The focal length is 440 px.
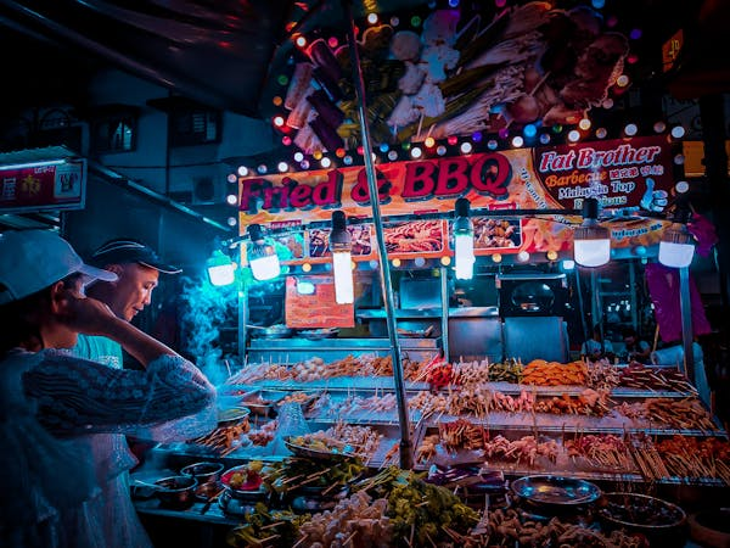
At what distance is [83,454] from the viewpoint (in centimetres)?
211

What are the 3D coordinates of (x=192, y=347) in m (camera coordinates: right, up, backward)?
(-5.03, -2.15, -12.92)

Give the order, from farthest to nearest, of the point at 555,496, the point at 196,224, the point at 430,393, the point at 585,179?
1. the point at 196,224
2. the point at 585,179
3. the point at 430,393
4. the point at 555,496

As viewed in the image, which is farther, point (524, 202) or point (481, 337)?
point (481, 337)

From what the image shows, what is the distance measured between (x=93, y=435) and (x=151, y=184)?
48.5 ft

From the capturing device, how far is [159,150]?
15.3 meters

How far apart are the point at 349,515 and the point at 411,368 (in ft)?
12.5

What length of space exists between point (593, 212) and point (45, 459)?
4718mm

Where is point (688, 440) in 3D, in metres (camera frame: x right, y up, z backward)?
(3.15, -1.62, -4.31)

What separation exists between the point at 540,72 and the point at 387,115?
2633 mm

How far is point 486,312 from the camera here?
905 centimetres

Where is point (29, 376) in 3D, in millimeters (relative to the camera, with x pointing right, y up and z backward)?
(-1456, -447, -1920)

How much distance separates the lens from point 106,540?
97.2 inches

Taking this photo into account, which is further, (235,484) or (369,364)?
(369,364)

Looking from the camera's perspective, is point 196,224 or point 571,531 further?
point 196,224

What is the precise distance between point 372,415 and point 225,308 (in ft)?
30.9

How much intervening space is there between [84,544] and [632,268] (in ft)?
47.8

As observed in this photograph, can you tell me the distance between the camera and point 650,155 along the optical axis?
650 centimetres

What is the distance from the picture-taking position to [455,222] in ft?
15.0

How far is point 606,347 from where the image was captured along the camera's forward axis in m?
12.1

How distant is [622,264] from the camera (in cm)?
1384

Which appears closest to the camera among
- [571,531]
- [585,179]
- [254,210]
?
[571,531]

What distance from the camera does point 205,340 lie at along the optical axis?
13.4 meters
